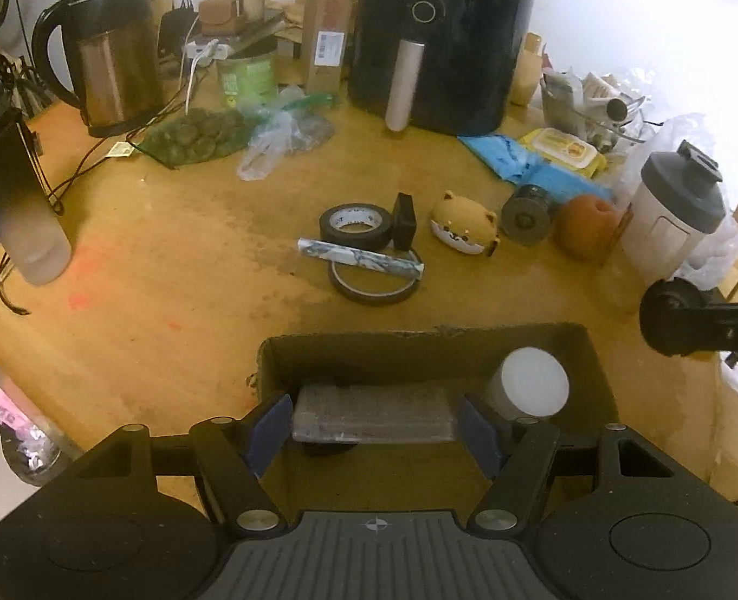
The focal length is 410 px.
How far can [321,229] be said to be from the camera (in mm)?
387

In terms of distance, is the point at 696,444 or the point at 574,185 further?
the point at 574,185

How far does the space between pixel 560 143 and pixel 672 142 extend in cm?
18.8

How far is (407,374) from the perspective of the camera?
0.298 metres

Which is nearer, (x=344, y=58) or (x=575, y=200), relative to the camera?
(x=575, y=200)

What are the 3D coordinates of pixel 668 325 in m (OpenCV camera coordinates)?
(0.136, 0.011, 0.146)

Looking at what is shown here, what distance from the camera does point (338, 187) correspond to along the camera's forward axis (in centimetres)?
46.6

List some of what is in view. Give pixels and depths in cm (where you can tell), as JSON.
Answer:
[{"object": "clear plastic case", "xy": [374, 414]}, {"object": "open cardboard box", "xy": [434, 342], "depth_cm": 26.9}, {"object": "white round lid", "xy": [534, 388], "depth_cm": 24.9}]

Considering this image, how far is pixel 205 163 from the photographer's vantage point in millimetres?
483

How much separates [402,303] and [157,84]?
0.578m

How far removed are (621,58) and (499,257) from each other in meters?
0.623

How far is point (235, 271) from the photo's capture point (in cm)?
37.5

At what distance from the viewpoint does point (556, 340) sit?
0.935ft

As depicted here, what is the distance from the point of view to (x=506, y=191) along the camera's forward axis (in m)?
0.498

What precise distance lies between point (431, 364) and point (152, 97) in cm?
63.1

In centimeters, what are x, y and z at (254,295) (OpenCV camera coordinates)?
(-10.4, -0.4, 35.9)

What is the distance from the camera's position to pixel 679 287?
5.85 inches
